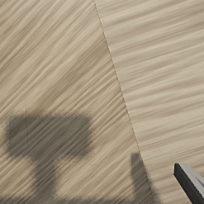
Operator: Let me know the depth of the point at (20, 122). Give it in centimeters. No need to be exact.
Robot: 29 cm
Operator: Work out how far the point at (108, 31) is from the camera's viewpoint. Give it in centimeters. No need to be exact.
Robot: 28 cm
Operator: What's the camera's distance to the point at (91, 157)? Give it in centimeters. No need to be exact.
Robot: 30 cm
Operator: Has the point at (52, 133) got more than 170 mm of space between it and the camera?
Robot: Yes
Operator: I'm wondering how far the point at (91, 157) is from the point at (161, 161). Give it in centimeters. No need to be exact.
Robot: 6 cm
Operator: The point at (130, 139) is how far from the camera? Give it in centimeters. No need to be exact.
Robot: 30 cm
